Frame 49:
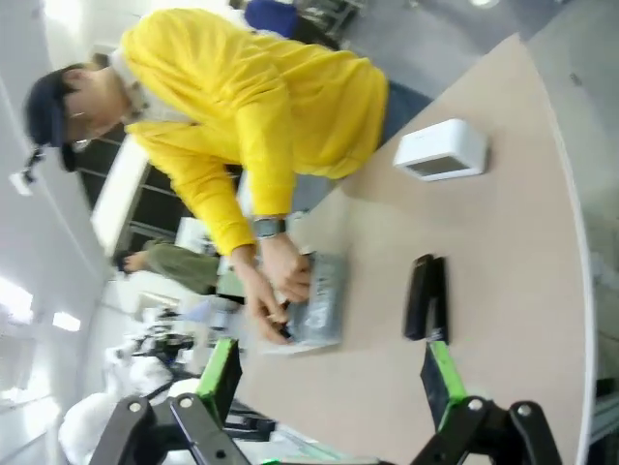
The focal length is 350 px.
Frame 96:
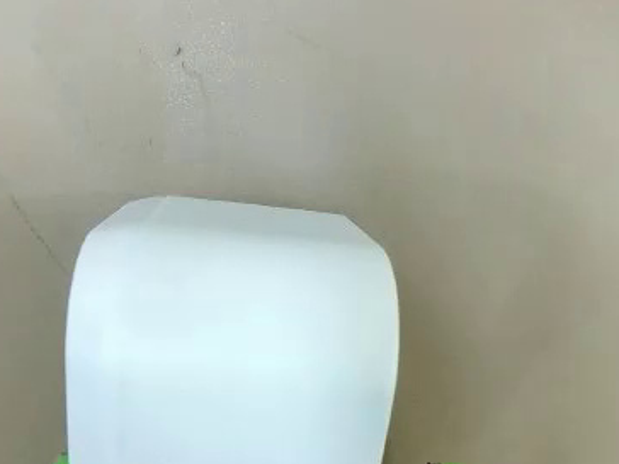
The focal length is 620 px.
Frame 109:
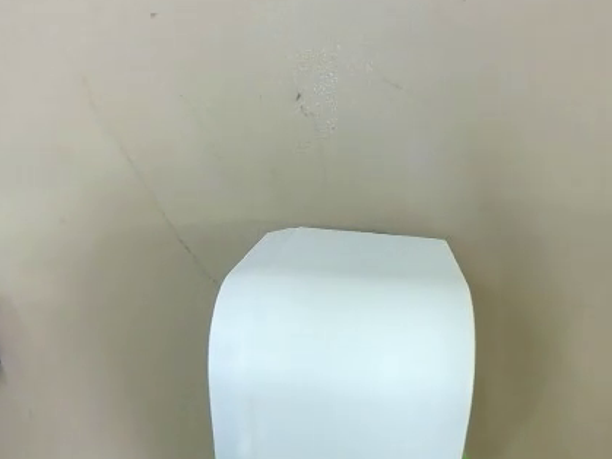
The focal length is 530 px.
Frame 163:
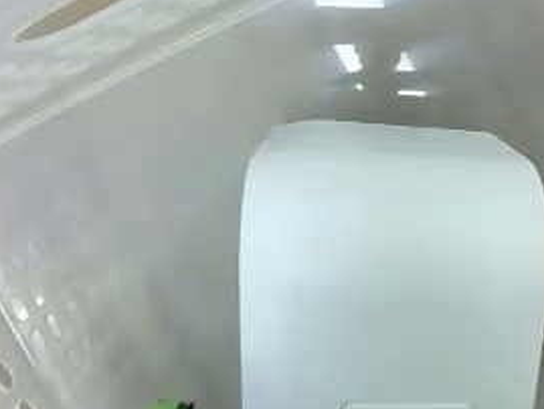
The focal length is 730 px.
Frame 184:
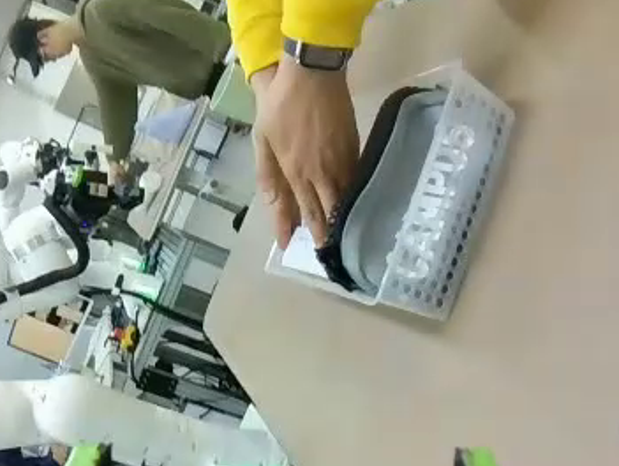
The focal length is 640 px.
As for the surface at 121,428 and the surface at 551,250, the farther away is the surface at 121,428.
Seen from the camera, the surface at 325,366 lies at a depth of 675 mm.
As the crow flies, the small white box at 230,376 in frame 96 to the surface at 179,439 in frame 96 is 11 mm.
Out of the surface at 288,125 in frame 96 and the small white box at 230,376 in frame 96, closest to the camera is the small white box at 230,376 in frame 96.
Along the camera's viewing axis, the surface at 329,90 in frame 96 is 145 mm out.
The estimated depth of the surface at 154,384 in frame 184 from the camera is 2471 mm.
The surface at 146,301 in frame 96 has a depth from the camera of 79 mm.
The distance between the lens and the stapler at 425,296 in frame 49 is 413 mm.
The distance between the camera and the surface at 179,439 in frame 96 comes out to 79 mm.
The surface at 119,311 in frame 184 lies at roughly 2569 mm from the camera.
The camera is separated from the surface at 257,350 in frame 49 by 1109 mm.
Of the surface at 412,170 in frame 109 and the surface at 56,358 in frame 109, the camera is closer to the surface at 412,170 in frame 109.
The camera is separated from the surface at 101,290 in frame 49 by 4977 mm.
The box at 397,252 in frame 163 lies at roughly 92 mm from the camera.
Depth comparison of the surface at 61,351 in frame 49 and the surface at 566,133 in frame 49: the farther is the surface at 61,351 in frame 49.
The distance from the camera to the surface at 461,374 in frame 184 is 471 mm.
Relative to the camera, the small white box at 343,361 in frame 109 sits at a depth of 81 mm.
